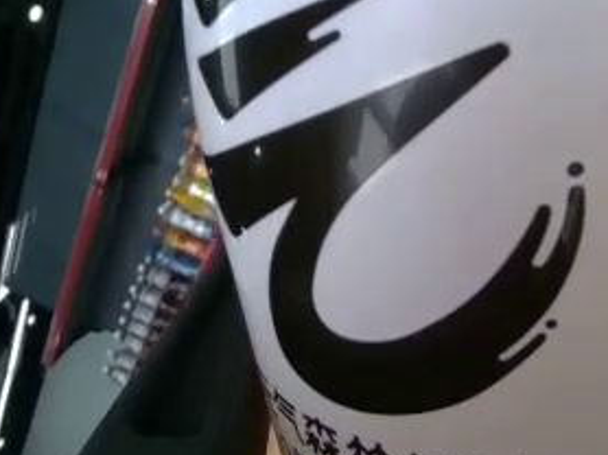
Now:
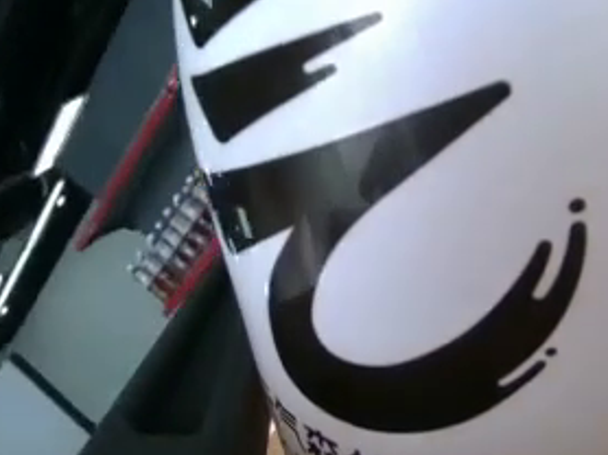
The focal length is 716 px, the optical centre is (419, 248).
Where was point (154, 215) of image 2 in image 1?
[116, 311]
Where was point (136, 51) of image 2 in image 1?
[58, 155]
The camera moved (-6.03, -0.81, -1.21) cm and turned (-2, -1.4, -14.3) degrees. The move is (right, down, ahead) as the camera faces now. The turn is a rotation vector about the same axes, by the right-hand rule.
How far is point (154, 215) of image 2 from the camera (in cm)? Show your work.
In image 1: (116, 311)
Lens distortion: small
Without the rotation = (116, 311) rotated by (2, 1.4, 14.3) degrees = (133, 212)
Parallax in x = 133 − 154 = -21 px
Pixels from centre = 133 − 419 = -286 px
Depth = (focal length × move right − pixels from centre × move ahead) ÷ parallax = (716 × (-6.03) − (-286) × (-1.21)) ÷ (-21) = (-4317.48 − 346.06) ÷ (-21) = -4663.54 ÷ (-21) = 222.1 cm
